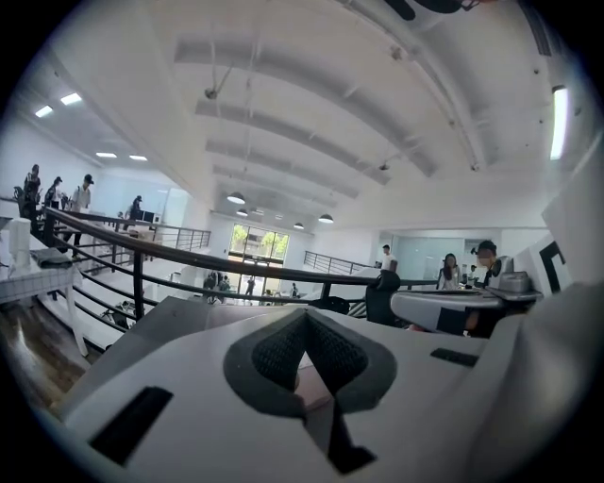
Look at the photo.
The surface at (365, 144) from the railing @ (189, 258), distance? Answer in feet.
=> 12.4
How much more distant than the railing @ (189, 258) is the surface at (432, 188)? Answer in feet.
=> 7.1
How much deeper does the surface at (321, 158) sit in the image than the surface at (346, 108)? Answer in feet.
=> 6.3
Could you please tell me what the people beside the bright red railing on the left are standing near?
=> The railing on the left is dark rather than bright red, and the people are standing in a white-walled area beside it.
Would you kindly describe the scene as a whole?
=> This is a wide fisheye view of a bright indoor space with white walls, a ribbed white ceiling and an upper level bordered by railings. Several people are standing on the left, and a few more are gathered around equipment on the right. A gripper with dark, textured fingers fills the foreground, and greenery shows through tall windows in the distance.
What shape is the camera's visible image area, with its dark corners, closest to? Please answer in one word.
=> Circular
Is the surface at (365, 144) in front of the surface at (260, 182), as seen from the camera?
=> Yes.
